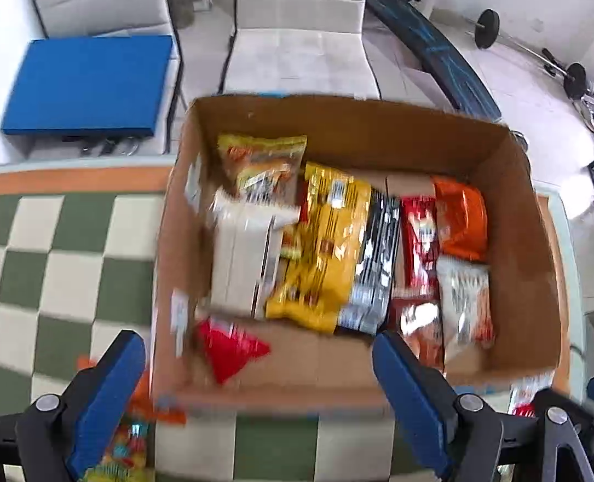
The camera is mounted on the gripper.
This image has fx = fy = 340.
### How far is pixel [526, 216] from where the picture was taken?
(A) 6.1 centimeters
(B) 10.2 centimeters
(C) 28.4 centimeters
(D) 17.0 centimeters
C

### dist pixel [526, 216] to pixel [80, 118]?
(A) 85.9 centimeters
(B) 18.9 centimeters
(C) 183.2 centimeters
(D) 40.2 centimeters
A

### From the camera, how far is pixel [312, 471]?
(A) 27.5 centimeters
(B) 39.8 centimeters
A

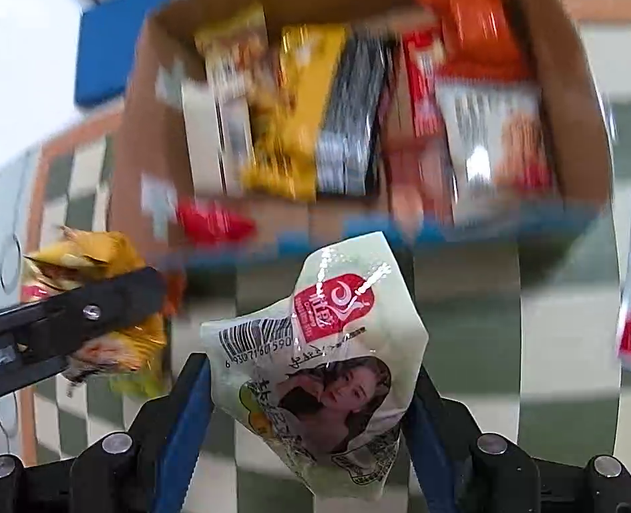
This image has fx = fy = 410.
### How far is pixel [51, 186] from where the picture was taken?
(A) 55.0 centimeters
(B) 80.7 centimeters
A

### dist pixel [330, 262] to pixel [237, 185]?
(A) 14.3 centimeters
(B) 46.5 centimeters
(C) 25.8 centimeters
C

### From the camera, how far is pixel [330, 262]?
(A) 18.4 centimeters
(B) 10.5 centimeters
B

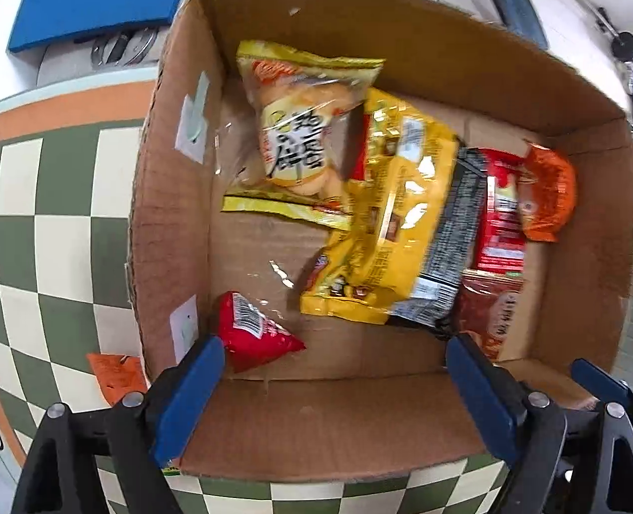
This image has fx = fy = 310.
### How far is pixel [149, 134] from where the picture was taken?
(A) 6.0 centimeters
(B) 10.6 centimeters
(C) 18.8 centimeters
B

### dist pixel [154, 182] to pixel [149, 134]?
2.2 centimeters

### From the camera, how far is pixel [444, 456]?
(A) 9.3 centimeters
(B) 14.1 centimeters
B

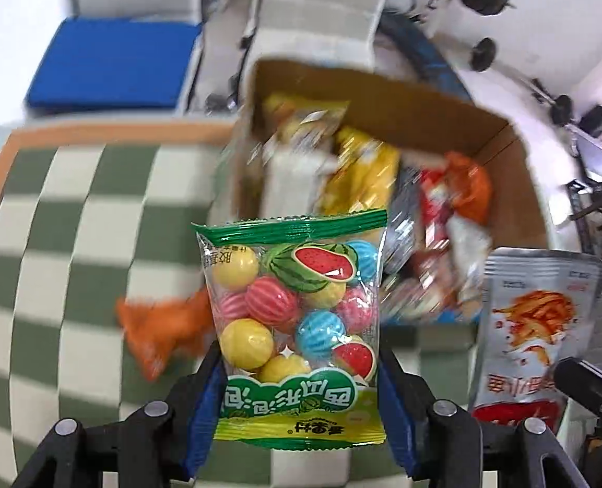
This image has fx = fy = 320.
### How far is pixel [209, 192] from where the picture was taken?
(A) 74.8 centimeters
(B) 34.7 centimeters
B

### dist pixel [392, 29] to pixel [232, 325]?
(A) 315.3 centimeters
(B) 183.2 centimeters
B

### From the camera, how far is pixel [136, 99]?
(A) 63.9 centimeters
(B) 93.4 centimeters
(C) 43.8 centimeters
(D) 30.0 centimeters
A

